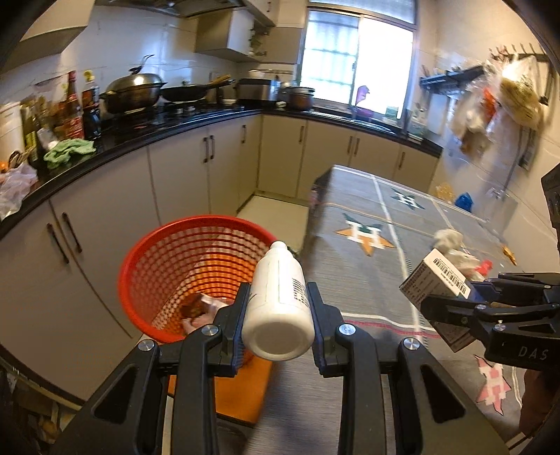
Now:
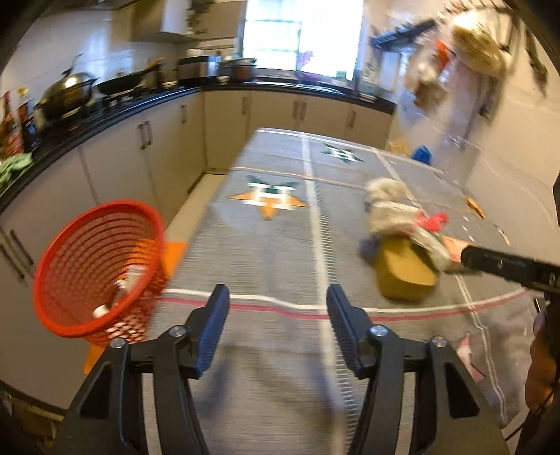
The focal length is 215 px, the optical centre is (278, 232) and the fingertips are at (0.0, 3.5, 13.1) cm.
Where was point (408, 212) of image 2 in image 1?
[473, 260]
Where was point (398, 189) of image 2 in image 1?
[458, 239]
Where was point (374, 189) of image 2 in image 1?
[441, 237]
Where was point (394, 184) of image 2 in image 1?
[456, 234]
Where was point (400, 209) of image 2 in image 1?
[467, 257]
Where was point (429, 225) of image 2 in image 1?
[480, 270]
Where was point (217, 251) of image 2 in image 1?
[338, 278]
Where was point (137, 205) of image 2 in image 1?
[244, 223]
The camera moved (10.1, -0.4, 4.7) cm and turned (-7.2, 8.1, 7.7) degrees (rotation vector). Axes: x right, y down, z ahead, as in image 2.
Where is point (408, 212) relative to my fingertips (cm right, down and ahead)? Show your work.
Same point in image 1: (473, 260)
Lens distortion: too large to triangulate
Depth by eye ≈ 19.7 cm
Right of the camera ≈ 13.8 cm
Down from the camera ≈ -2.1 cm
Offset = (right, down, depth) - fingertips = (13.8, -2.1, 19.7) - (0.0, 3.5, 13.1) = (13.8, -5.6, 6.6) cm
Would the fingertips close on that exact spot? no
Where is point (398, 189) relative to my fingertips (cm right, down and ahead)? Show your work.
Same point in image 1: (458, 239)
Lens distortion: too large to triangulate
Depth by eye ≈ 27.5 cm
Right of the camera ≈ 17.4 cm
Down from the camera ≈ -6.2 cm
Offset = (right, down, depth) - fingertips = (17.4, -6.2, 27.5) - (0.0, 3.5, 13.1) = (17.4, -9.7, 14.4) cm
Would the fingertips close on that exact spot? no
